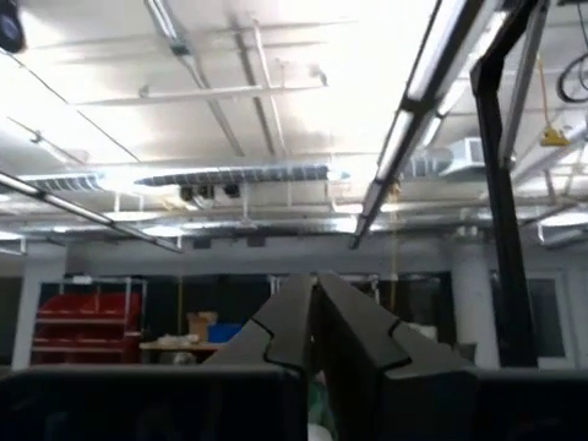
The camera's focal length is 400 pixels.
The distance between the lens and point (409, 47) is 2.836 metres.
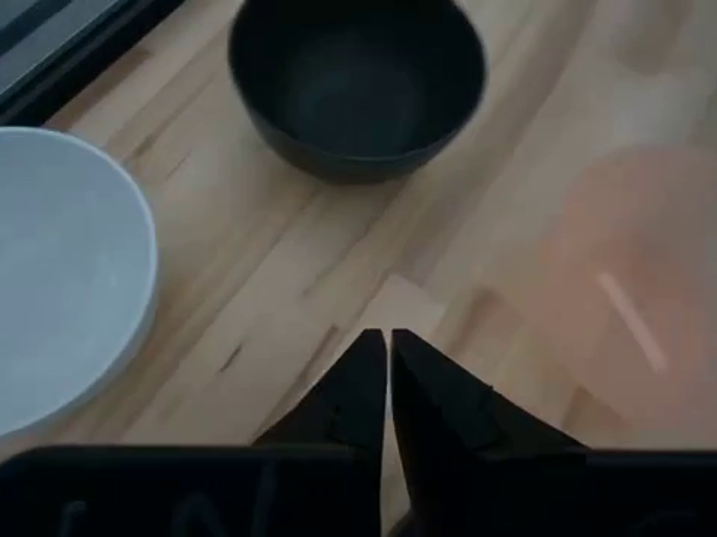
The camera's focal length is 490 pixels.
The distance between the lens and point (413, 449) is 0.082 metres.
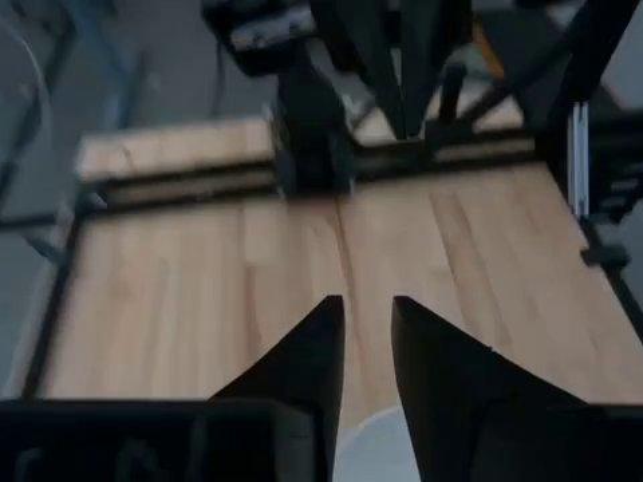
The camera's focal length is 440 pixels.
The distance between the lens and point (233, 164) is 0.724 metres.
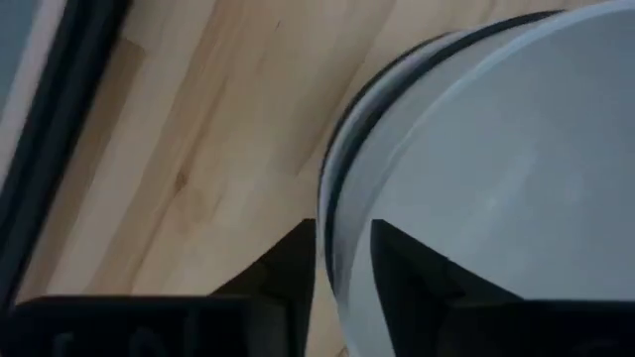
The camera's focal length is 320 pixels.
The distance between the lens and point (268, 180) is 0.220 metres.
